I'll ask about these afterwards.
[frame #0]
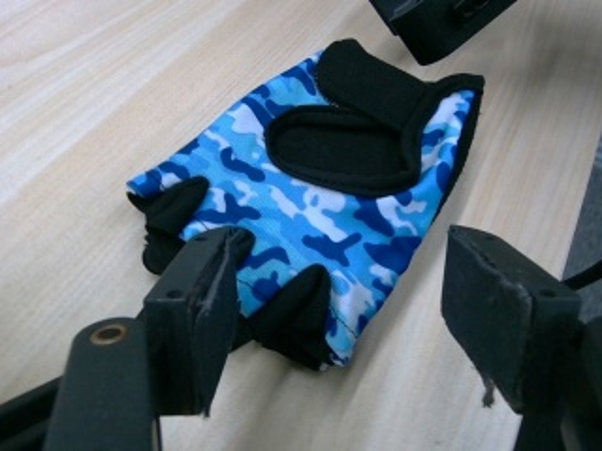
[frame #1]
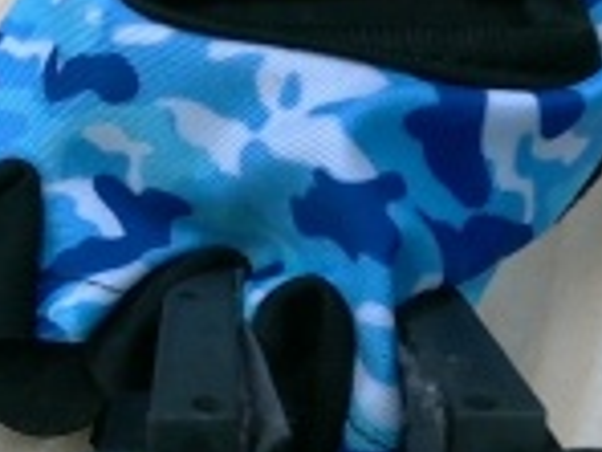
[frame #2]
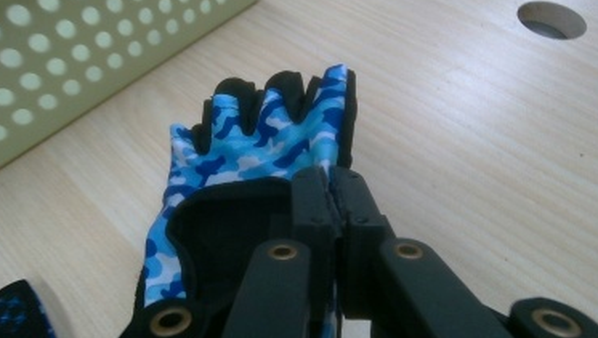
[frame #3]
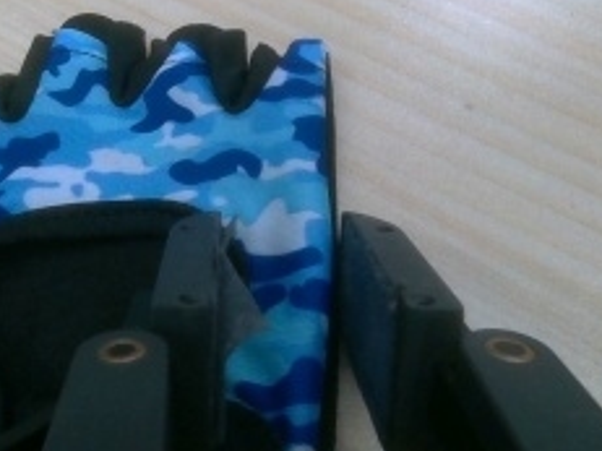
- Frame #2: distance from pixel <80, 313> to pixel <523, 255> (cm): 21.2
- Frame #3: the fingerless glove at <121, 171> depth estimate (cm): 10.8
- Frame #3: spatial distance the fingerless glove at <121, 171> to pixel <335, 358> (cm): 5.4
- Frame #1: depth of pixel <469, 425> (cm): 7.1
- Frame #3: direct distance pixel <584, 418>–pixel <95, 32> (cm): 12.4
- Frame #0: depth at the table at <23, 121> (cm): 17.0
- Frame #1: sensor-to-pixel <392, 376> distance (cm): 8.4
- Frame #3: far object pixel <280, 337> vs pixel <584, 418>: pixel <280, 337>
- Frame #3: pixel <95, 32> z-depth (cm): 13.2
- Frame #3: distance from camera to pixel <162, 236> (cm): 9.8
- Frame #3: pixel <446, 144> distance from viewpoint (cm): 13.5
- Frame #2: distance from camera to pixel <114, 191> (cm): 19.0
